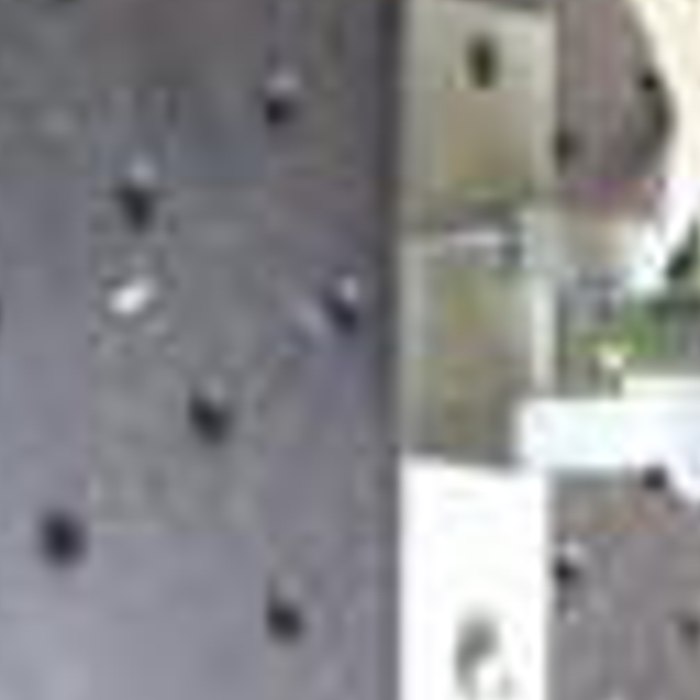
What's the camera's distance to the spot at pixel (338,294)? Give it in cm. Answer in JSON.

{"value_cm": 17.4}

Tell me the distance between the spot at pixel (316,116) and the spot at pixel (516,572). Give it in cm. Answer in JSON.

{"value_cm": 6.2}

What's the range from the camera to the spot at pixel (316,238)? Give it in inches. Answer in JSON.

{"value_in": 6.6}

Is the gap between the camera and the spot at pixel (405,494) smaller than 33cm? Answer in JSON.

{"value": true}

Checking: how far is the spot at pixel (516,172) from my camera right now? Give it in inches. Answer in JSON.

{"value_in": 7.3}

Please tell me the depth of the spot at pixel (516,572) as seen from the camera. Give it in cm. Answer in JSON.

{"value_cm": 18.4}

